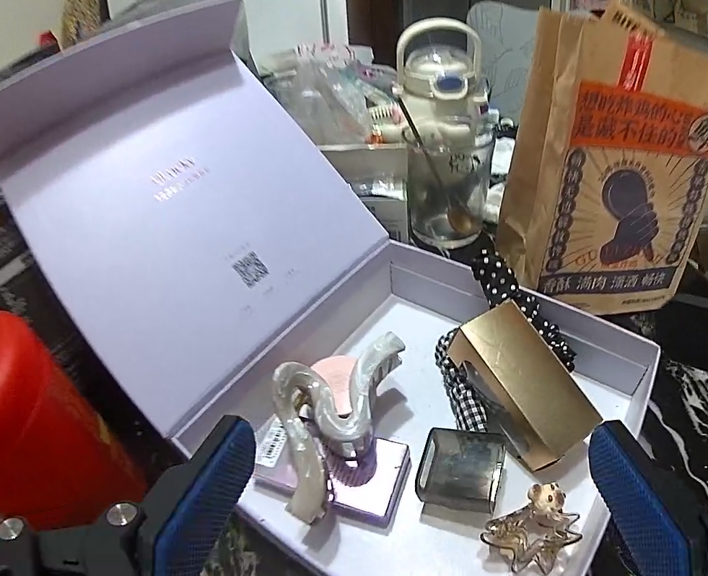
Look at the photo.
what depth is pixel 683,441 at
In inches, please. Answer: 9.3
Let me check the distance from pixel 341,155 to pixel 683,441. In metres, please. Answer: 0.359
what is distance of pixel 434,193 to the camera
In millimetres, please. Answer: 417
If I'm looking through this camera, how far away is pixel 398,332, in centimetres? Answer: 34.7
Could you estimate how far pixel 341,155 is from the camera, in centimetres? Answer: 37.6
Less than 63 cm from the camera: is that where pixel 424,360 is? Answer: yes
